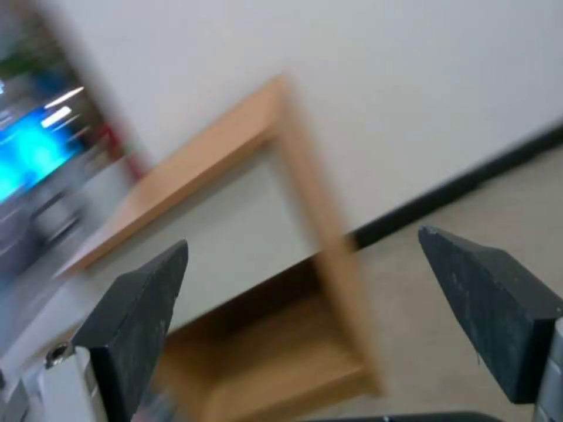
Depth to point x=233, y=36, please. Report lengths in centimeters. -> 63.4 cm.
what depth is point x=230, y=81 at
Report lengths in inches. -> Point x=230, y=81 sits about 26.4 in away.
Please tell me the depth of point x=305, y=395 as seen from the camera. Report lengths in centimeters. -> Close to 55.9 cm.
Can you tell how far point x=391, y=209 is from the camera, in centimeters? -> Point x=391, y=209 sits about 76.1 cm away.
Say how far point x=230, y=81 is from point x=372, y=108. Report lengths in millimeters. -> Just about 339 mm.
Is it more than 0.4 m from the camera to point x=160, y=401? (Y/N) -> Y
